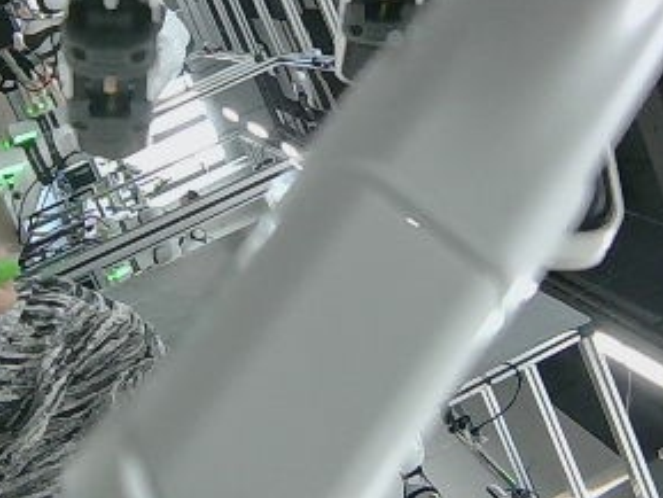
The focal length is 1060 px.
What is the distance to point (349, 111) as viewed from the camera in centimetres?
7.0

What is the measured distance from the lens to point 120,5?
0.153m

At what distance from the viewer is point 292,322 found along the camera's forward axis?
2.52 inches

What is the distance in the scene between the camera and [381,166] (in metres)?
0.065

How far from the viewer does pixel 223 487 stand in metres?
0.063

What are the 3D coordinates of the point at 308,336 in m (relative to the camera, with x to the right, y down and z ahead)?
(-0.001, 0.005, 0.064)

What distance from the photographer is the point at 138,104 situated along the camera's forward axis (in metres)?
0.171

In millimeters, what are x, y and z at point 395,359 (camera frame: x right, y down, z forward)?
(4, 7, 64)

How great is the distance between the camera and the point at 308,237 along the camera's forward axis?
0.066 metres

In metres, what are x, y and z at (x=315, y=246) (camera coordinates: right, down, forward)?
(-0.001, 0.000, 0.065)

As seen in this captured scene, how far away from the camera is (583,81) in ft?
0.215

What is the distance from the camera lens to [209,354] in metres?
0.066

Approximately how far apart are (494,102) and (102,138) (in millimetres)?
116
